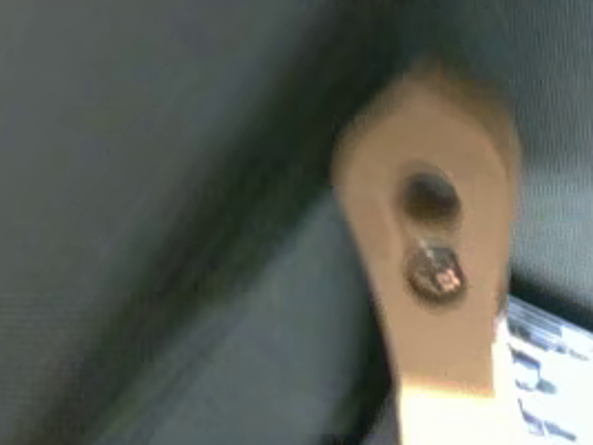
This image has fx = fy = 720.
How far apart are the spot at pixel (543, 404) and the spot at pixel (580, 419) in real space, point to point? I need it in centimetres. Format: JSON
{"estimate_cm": 1.0}

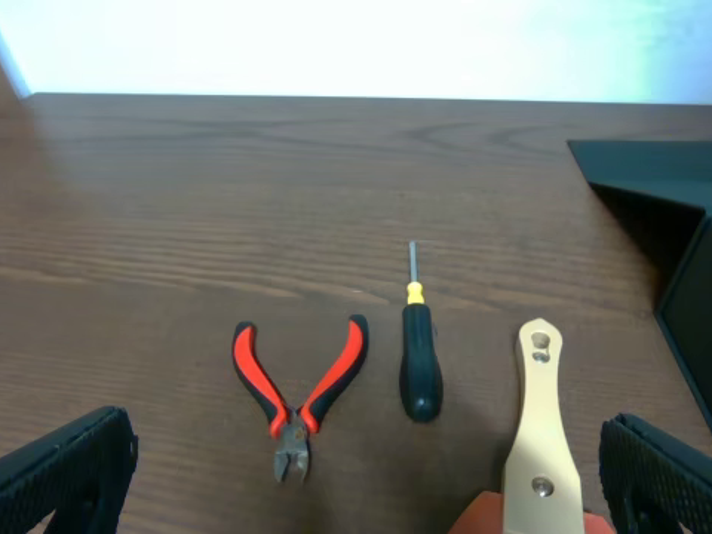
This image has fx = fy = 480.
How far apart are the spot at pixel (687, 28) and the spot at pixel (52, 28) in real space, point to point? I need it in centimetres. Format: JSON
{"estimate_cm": 77.3}

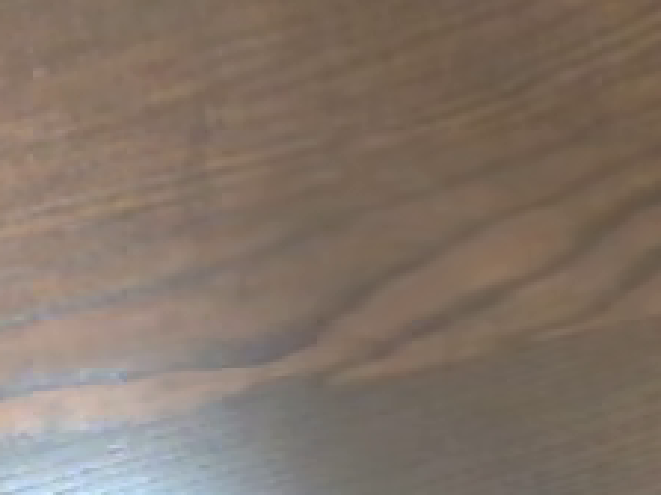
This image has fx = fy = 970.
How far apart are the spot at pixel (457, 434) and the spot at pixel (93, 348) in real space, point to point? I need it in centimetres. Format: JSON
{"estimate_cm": 13.8}

